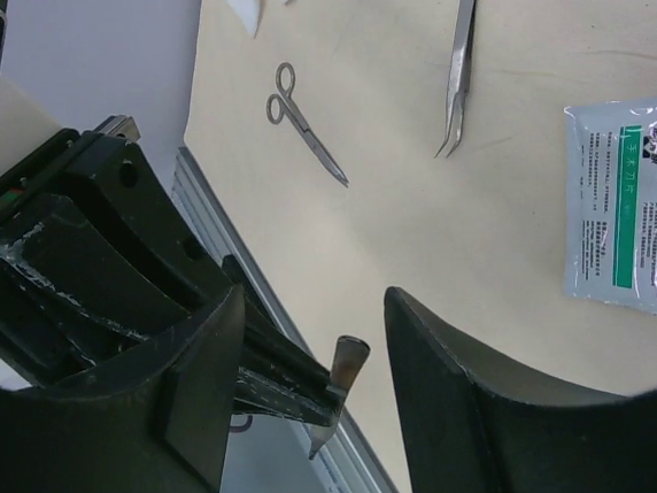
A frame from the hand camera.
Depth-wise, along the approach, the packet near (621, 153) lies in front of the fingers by 7.2 centimetres.
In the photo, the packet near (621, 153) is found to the right of the gripper.
